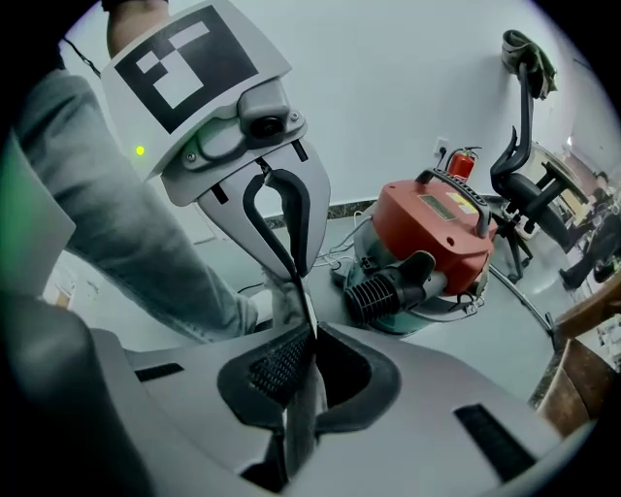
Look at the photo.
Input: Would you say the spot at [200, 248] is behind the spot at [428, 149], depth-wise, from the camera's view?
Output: Yes.
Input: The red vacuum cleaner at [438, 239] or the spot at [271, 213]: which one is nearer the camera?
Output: Going with the red vacuum cleaner at [438, 239].
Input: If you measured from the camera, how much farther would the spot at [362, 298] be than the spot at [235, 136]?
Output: Close to 102 millimetres.
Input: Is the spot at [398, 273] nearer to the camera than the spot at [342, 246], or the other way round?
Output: The spot at [398, 273] is nearer.
